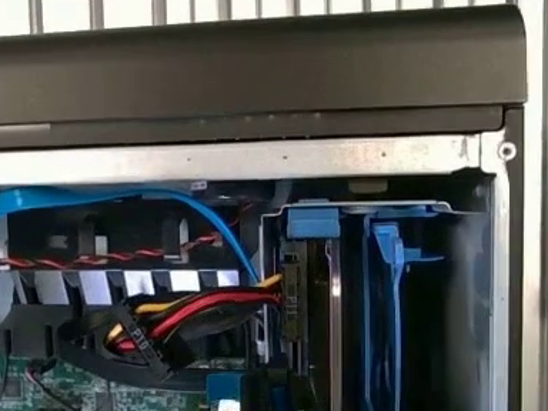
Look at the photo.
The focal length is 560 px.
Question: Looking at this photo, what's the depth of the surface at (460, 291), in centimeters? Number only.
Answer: 21.0

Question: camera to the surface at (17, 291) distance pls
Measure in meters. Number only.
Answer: 0.246

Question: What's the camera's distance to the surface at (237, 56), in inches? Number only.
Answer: 6.5

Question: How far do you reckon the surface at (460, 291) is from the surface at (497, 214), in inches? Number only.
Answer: 2.2

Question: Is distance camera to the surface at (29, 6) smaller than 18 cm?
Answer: Nope.

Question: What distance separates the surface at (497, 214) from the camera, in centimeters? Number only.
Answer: 16.2

